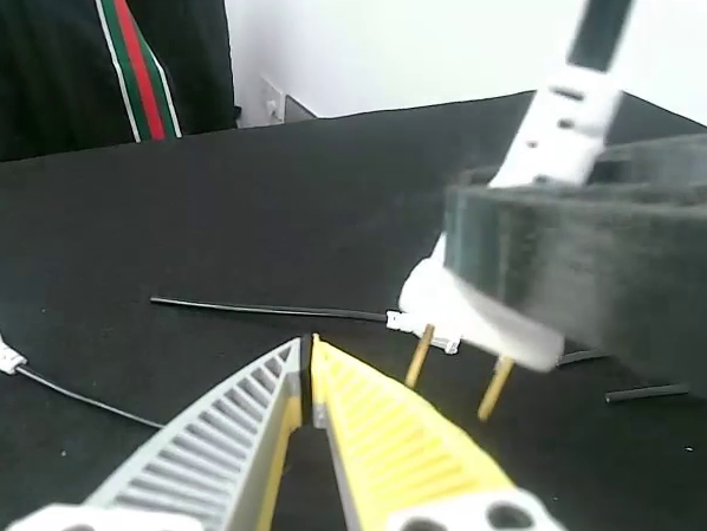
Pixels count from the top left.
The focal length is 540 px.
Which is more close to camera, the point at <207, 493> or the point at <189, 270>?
the point at <207, 493>

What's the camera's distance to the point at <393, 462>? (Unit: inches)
approximately 3.5 inches

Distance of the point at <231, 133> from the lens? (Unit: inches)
approximately 17.7 inches

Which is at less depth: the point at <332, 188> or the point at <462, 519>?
the point at <462, 519>

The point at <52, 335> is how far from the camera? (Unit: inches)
approximately 10.3 inches

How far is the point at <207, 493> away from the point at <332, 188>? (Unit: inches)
approximately 13.1 inches

